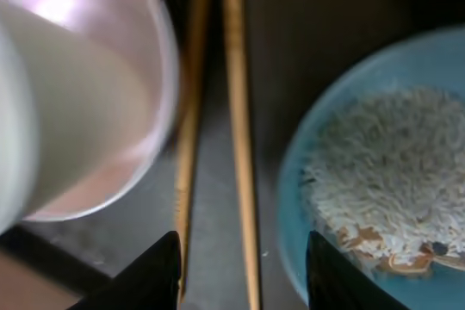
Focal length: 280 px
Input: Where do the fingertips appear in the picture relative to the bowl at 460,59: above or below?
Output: Below.
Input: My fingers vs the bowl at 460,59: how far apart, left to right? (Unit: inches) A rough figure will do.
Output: Right: 4 in.
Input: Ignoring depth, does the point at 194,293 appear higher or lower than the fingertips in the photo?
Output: Lower.
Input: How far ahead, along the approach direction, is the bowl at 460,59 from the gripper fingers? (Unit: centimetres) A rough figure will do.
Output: 5 cm.
